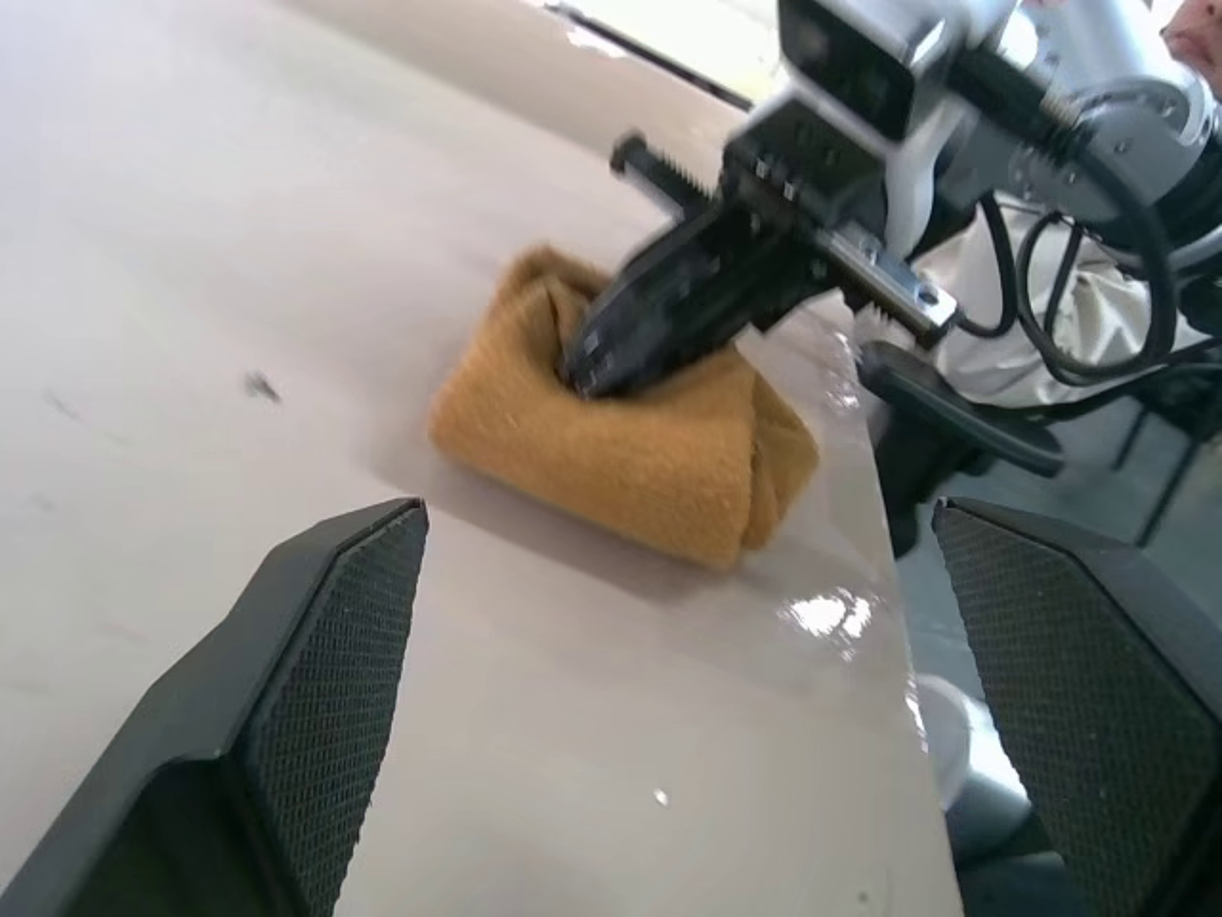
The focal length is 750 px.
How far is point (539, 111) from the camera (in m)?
0.397
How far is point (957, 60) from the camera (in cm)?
18.5
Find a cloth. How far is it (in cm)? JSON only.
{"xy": [694, 467], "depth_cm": 17.4}
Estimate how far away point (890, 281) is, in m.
0.189
